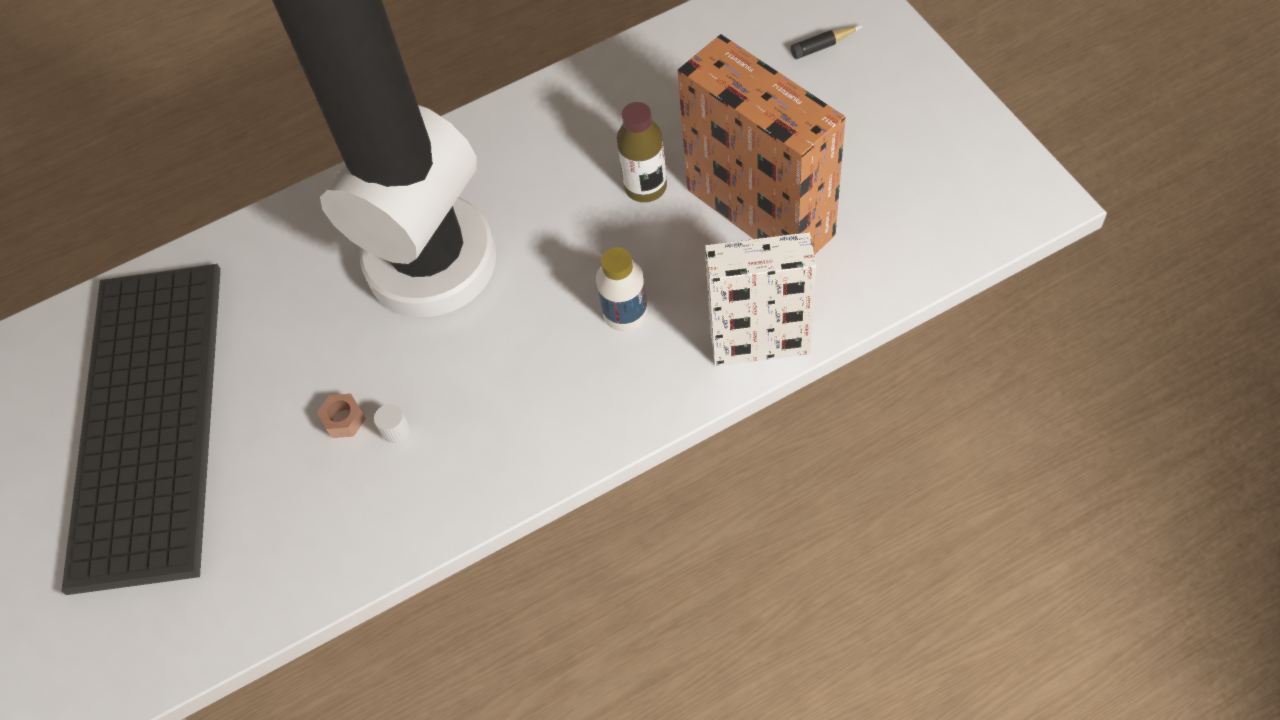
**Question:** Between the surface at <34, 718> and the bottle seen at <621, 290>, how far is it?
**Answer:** 0.67 m

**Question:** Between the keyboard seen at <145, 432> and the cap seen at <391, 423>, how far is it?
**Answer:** 0.26 m

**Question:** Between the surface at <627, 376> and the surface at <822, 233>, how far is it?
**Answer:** 0.25 m

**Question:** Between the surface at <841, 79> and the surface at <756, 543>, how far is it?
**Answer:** 0.76 m

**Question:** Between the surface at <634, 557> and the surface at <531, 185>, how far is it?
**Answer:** 0.71 m

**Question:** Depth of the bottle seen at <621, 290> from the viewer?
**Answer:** 1.26 m

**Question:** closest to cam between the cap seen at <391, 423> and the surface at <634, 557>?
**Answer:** the cap seen at <391, 423>

